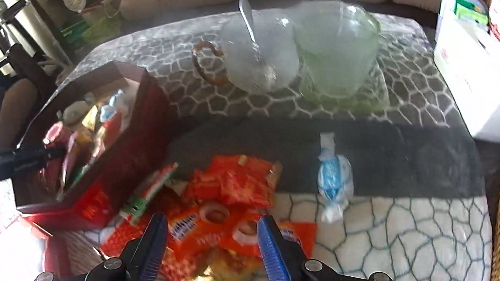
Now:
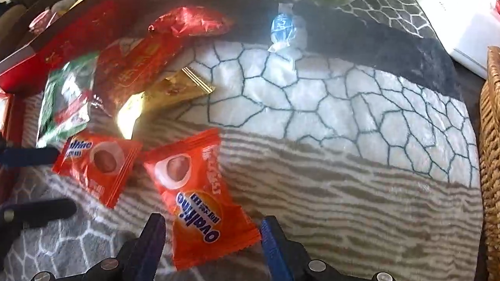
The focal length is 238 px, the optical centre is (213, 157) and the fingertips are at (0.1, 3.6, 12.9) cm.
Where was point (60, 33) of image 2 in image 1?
[92, 185]
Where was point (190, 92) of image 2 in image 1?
[252, 264]
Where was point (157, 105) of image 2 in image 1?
out of view
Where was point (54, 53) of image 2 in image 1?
[89, 204]
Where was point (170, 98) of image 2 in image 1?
[238, 277]
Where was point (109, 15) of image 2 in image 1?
[139, 156]
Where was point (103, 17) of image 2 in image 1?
[134, 159]
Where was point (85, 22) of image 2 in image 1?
[115, 168]
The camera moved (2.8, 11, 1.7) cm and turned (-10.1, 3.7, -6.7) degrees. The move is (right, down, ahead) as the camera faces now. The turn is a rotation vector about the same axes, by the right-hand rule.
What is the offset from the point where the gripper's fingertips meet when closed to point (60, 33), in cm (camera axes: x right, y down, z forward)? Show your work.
Same point in image 1: (92, 185)
Lens distortion: too large to triangulate
Depth by eye ≈ 19.3 cm
Right of the camera ≈ -16.6 cm
Down from the camera ≈ -13.4 cm
Offset = (right, down, depth) − fingertips = (-16.6, -13.4, 19.3) − (0.1, 3.6, 12.9) = (-16.7, -17.0, 6.4) cm
Between the fingers? no
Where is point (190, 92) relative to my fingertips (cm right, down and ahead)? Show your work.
Same point in image 1: (252, 264)
Lens distortion: too large to triangulate
Depth by eye ≈ 17.5 cm
Right of the camera = (x − centre x) × depth ÷ focal length = (190 − 213) × 17.5 ÷ 238 = -1.7 cm
Down from the camera = (y − centre y) × depth ÷ focal length = (92 − 157) × 17.5 ÷ 238 = -4.8 cm
Offset = (right, down, depth) − fingertips = (-1.7, -4.8, 17.5) − (0.1, 3.6, 12.9) = (-1.8, -8.4, 4.6) cm
Between the fingers? no
